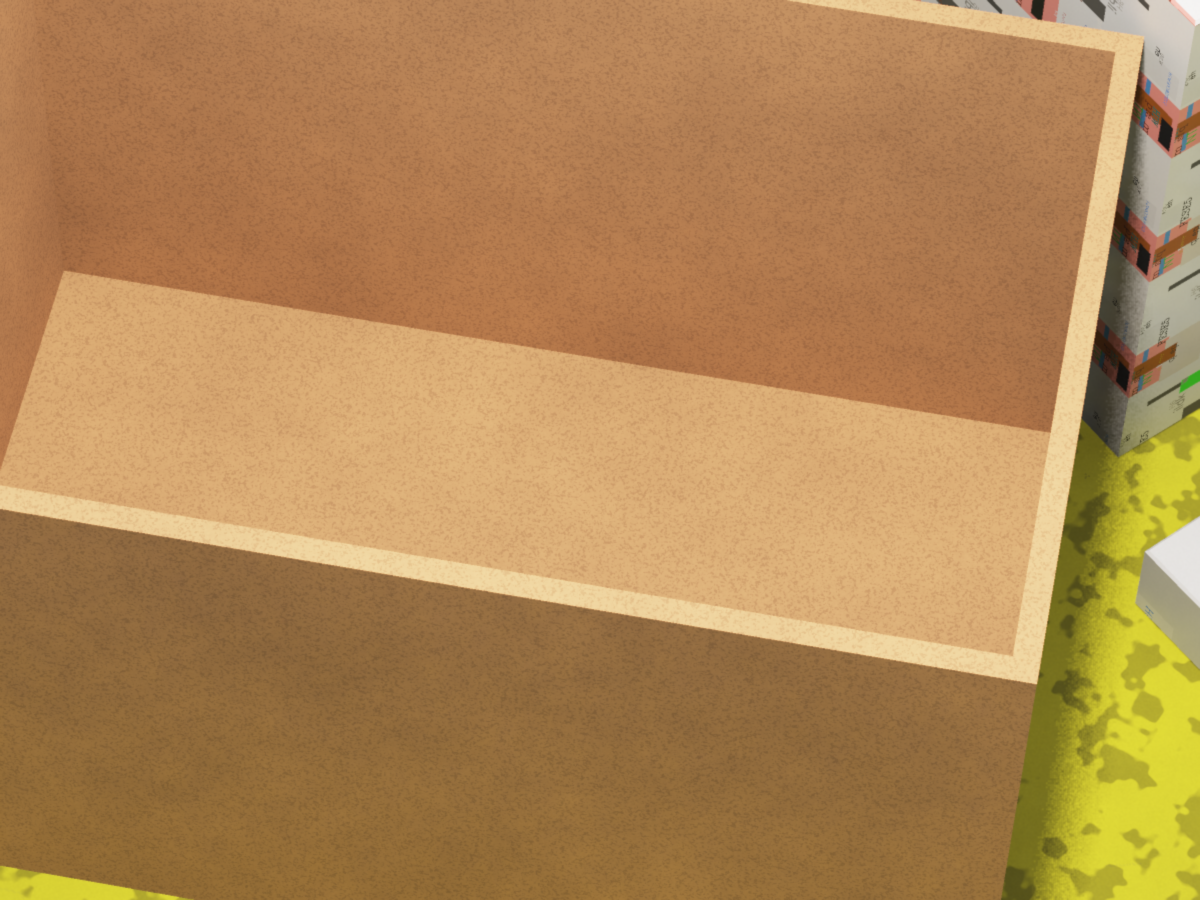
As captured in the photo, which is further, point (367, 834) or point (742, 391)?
point (742, 391)

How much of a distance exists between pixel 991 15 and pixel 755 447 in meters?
0.176

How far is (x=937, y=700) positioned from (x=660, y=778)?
85mm

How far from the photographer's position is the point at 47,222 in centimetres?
140.6

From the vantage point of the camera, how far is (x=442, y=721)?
48.33 inches

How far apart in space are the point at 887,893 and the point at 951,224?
196mm

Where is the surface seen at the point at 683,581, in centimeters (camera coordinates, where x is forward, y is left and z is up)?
(138.1, -2.3, -3.6)

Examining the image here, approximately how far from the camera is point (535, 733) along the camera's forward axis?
1.224m

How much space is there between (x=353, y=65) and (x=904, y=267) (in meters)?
0.160

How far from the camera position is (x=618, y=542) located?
138.8cm

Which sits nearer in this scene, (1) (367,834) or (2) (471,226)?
(1) (367,834)

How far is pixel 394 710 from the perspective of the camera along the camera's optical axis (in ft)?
4.028

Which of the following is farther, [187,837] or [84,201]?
[84,201]

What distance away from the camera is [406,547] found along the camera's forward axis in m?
1.386

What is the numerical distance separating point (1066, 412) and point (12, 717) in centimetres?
27.7

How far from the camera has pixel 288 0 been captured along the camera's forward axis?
1.322m

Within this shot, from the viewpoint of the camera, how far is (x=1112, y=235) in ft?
4.426

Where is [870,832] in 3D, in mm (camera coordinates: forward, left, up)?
(1232, -66, -94)

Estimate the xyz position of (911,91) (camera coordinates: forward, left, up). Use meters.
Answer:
(1.304, -0.081, 0.093)

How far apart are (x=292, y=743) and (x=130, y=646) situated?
51mm

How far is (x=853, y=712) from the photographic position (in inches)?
46.83
